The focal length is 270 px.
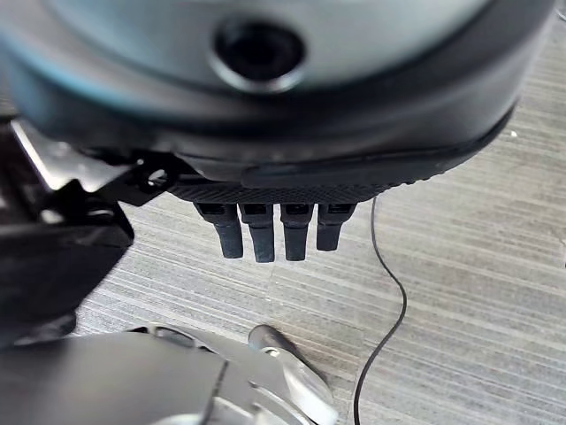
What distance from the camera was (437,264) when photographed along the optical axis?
539 mm

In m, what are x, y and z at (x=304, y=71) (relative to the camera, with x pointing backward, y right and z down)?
(-0.048, 0.004, -0.027)

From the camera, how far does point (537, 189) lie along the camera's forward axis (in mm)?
547

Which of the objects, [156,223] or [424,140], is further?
[156,223]

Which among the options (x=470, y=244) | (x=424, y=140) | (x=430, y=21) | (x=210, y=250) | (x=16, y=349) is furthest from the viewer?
(x=210, y=250)

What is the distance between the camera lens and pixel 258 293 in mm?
590

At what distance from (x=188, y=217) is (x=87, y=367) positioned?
59.2 centimetres

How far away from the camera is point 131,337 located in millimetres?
138

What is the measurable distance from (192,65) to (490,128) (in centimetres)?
7.2

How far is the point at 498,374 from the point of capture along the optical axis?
478 mm

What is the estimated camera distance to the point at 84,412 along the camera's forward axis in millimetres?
87

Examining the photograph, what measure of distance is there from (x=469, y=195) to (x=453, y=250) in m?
0.126

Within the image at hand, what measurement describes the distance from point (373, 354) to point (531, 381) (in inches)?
10.83

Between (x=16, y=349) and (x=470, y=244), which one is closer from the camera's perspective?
(x=16, y=349)

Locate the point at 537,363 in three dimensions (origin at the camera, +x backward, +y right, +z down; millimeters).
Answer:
(-474, 460, 256)

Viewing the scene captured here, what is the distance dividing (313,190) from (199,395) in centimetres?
11.7

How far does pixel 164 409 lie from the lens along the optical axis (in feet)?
0.359

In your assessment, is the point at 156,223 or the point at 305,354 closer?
the point at 305,354

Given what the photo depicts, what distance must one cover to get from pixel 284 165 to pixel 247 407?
0.508 feet

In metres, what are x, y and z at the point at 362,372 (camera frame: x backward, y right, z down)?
(-0.517, 0.154, 0.291)

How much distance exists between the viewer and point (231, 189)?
84 mm

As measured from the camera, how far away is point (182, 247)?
0.652m

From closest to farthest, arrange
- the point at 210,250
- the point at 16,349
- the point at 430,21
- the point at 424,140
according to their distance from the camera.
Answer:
the point at 430,21
the point at 424,140
the point at 16,349
the point at 210,250
